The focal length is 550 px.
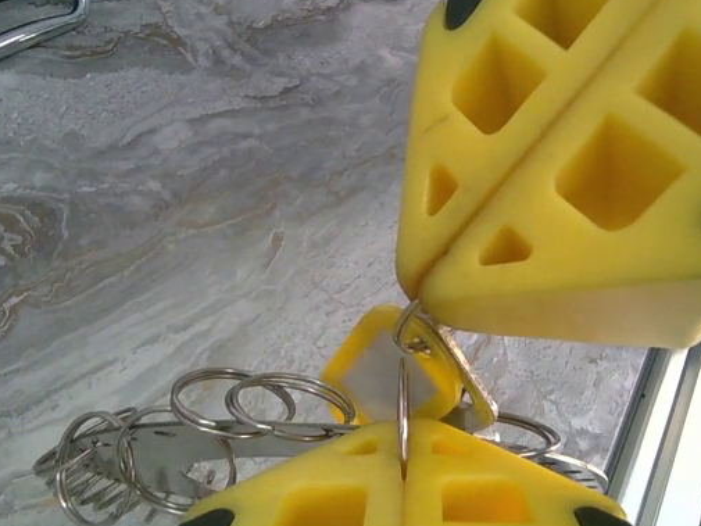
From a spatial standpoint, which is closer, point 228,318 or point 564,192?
point 564,192

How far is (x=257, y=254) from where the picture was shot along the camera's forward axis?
0.28 m

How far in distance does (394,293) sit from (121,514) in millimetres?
153

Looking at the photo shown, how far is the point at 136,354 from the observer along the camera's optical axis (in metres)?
0.24

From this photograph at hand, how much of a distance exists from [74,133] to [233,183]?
88 millimetres

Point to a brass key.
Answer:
(468,387)

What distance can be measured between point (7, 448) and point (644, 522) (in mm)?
273

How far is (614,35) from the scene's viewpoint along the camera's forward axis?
0.06 m

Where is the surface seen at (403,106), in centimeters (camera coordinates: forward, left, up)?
(36.7, -3.6, 10.7)

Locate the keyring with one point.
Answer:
(403, 403)

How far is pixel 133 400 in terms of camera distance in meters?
0.23

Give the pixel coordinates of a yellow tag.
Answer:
[383,374]

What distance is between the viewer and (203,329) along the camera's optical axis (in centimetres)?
25.5

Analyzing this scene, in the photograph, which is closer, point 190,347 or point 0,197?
point 190,347

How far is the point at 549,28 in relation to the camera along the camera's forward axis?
0.225ft

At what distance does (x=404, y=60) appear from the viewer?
1.293 ft

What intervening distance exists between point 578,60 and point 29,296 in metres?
0.25

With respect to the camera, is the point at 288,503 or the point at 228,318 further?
the point at 228,318

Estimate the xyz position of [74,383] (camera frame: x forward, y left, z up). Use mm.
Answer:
(232, 113, -49)

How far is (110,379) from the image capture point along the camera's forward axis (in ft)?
0.77
